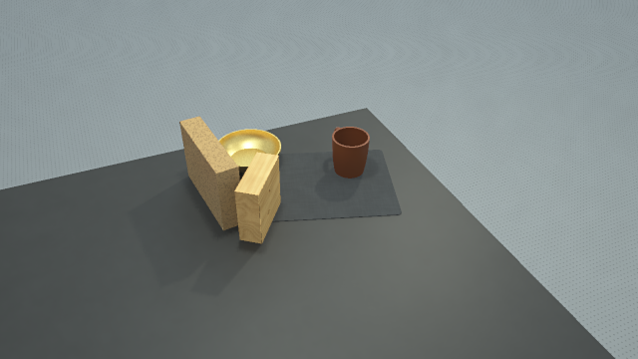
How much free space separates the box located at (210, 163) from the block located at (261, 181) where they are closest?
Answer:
8 millimetres.
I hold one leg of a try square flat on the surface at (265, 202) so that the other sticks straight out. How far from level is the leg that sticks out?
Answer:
0°.
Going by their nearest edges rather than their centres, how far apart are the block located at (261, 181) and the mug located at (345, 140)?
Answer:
137 millimetres.
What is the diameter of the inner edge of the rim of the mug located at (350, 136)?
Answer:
68 millimetres.
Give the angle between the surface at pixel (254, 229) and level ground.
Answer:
90°.
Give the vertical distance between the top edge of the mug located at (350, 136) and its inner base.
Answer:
75 millimetres.
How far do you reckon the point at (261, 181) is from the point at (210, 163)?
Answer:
94 millimetres.
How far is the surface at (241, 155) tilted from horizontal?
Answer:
1°.
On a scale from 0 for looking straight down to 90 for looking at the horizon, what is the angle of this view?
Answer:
52°.
